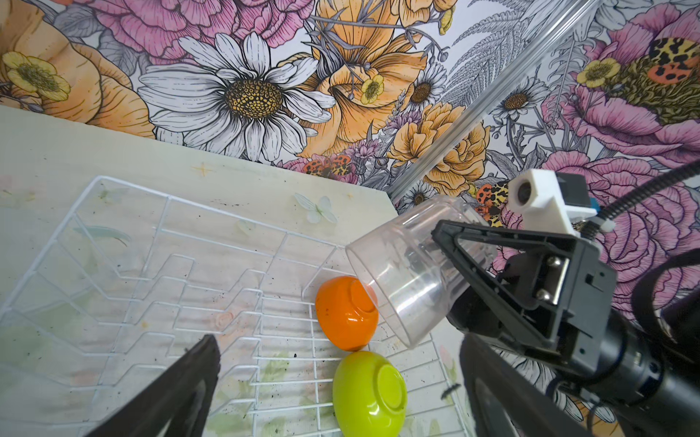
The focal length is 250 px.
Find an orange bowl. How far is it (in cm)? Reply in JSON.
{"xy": [346, 311], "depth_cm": 37.6}
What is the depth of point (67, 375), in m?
0.23
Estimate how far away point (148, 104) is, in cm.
41.7
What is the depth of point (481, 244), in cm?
17.2
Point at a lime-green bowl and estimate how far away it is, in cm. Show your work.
Position in the image: (370, 396)
Endpoints: (333, 394), (407, 394)
Size in the image = 407 - 333 = 74 px
Actual size: about 10.0 cm
Depth = focal length * actual size / size in the image = 250 * 10.0 / 74 = 33.8 cm
